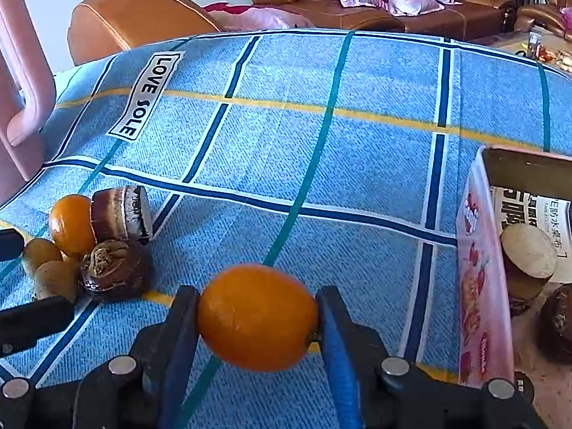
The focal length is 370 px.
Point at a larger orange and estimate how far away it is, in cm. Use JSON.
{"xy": [258, 321], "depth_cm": 10.3}
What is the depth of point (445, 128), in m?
0.215
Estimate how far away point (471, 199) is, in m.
0.157
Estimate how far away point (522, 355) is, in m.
0.119
